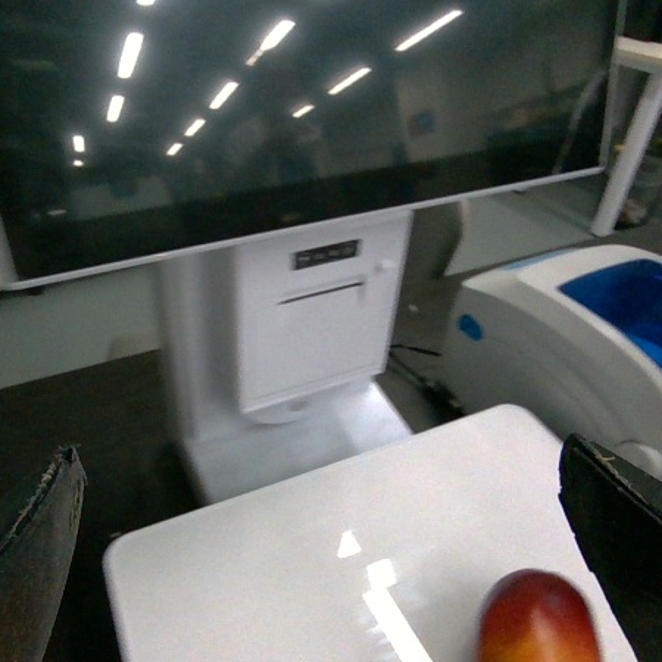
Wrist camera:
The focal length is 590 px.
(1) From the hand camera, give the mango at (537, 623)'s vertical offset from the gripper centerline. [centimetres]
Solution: down by 21.9
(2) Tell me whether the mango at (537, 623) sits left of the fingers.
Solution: no
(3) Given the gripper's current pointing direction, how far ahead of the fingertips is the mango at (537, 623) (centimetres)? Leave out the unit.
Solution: 10.5
